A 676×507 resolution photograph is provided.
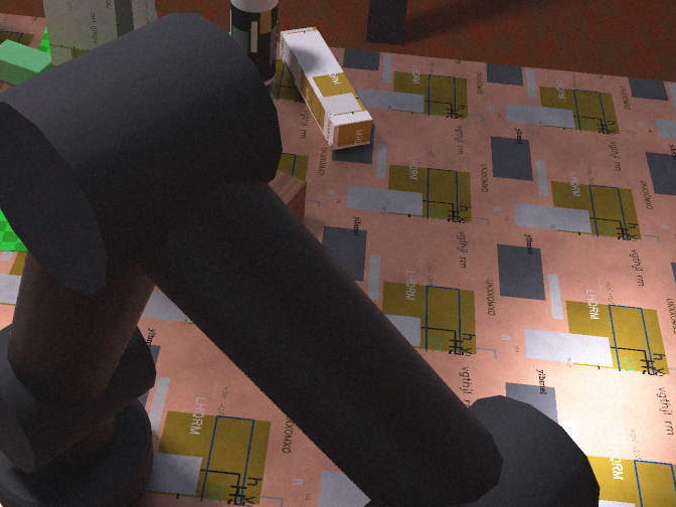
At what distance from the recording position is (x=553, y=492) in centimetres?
55.2

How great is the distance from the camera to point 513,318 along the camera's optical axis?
947 mm

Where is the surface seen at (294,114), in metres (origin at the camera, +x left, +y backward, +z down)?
(0.050, -1.142, -0.159)

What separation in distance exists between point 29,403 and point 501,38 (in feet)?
6.93

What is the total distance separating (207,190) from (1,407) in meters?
0.30

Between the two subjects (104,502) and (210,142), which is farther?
(104,502)

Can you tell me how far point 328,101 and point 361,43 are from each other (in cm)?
144.6

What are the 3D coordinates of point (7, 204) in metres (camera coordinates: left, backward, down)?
(0.156, -0.471, -0.023)

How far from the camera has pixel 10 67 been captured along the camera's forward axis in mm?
1122

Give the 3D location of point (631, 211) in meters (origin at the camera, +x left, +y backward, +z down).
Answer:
(-0.311, -1.067, -0.044)

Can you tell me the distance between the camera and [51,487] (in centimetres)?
74.3

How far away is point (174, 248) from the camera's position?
455 millimetres

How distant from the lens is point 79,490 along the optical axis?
2.440ft

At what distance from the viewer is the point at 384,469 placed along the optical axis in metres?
0.52

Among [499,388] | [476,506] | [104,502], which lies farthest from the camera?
[499,388]

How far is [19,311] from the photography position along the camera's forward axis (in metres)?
0.60

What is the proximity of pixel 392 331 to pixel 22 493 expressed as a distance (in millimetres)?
367

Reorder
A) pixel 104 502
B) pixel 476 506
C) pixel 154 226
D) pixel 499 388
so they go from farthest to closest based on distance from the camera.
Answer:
pixel 499 388, pixel 104 502, pixel 476 506, pixel 154 226

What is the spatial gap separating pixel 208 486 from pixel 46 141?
45.3 centimetres

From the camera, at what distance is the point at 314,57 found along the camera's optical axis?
3.816 ft

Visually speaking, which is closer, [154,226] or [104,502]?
[154,226]

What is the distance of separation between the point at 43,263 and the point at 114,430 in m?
0.32
